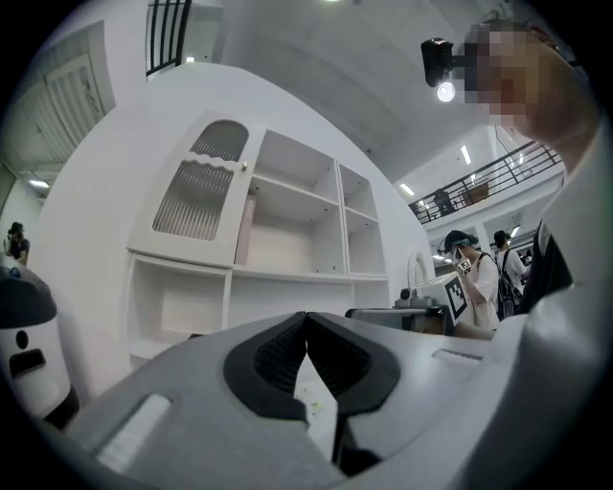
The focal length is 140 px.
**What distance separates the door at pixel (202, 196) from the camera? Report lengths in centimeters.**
That's 36.7 centimeters.

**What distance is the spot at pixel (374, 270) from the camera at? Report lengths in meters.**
Close to 0.735 meters.

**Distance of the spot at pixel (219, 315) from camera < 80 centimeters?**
Yep.

